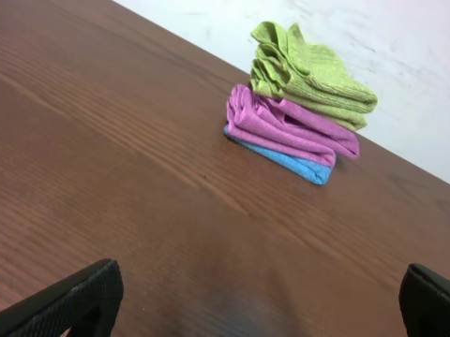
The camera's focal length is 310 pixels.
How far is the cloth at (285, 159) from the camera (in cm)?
42.0
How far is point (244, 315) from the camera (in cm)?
24.3
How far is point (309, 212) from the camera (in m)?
0.369
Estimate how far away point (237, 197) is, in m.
0.339
